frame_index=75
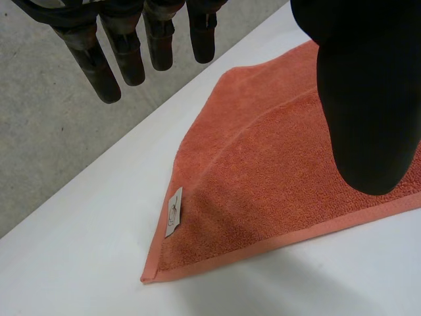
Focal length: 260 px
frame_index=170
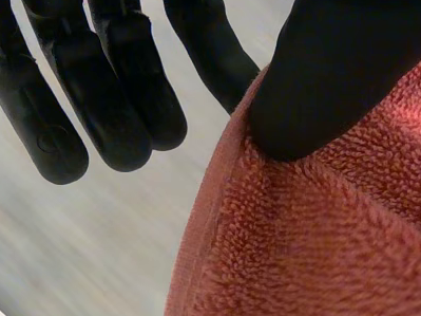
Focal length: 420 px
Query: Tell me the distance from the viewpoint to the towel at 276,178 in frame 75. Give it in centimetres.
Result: It's about 26.1 centimeters away.
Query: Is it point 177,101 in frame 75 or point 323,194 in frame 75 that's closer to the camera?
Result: The nearer one is point 323,194 in frame 75.
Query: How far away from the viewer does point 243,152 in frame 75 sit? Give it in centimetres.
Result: 31.5 centimeters.
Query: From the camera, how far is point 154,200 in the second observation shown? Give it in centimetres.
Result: Point 154,200 in the second observation shown sits about 54.2 centimeters away.
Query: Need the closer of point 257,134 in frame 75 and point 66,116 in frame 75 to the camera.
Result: Going with point 257,134 in frame 75.
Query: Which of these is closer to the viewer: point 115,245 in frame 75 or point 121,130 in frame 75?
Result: Point 115,245 in frame 75 is nearer.
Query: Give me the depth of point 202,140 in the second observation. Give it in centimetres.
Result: 54.3 centimeters, roughly.
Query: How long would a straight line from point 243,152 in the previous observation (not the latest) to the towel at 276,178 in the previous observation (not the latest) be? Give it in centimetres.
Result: The distance is about 6.7 centimeters.
